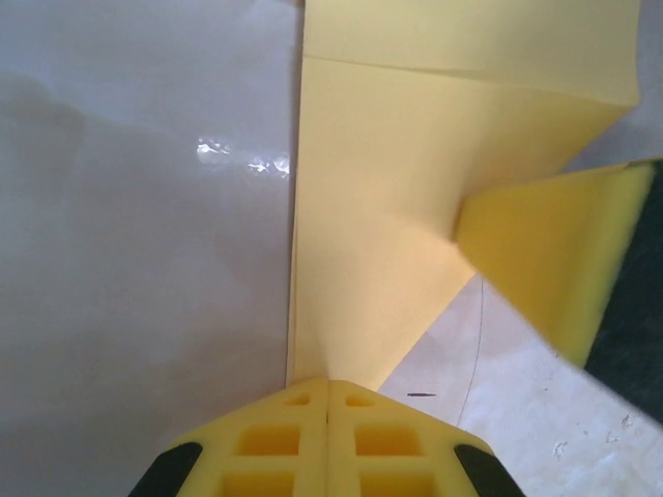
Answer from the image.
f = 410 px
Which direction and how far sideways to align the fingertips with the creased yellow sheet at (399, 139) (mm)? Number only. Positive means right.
15
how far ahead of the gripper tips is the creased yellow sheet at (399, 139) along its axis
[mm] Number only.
19
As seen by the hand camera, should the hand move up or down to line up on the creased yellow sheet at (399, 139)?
up
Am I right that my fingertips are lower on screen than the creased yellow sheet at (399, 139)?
yes
